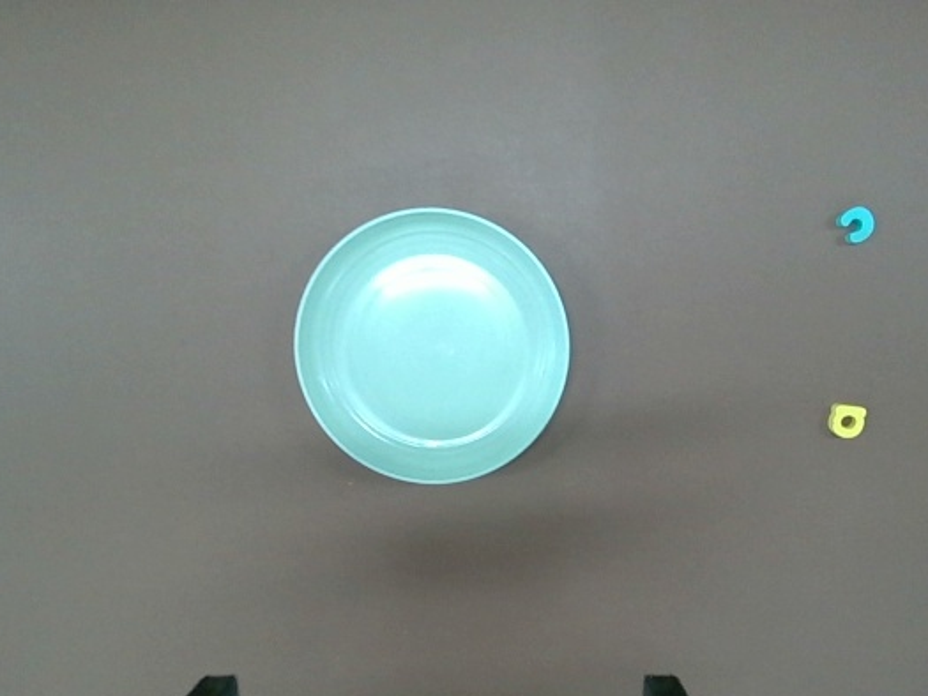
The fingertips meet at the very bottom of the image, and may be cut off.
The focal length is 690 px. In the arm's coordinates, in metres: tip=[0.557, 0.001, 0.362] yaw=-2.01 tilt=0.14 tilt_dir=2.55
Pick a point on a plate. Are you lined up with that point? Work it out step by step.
Plate: at (432, 345)
Where the gripper would land: (481, 407)
Error right in the picture: about -0.036 m
Error up in the picture: about 0.048 m
Picture right, in the arm's axes = (cos(yaw), sin(yaw)) = (cos(-2.01), sin(-2.01)) = (-0.425, -0.905)
Picture up, in the arm's axes = (-sin(yaw), cos(yaw)) = (0.905, -0.425)
Move = error right * picture right + error up * picture up = -0.036 * (-0.425, -0.905) + 0.048 * (0.905, -0.425) = (0.059, 0.012) m
New position = tip + move = (0.557, 0.001) + (0.059, 0.012) = (0.616, 0.013) m
Distance to move = sqrt(0.059^2 + 0.012^2) = 0.060 m
Lined up (within 0.02 m)? 0.060 >= 0.02, so no
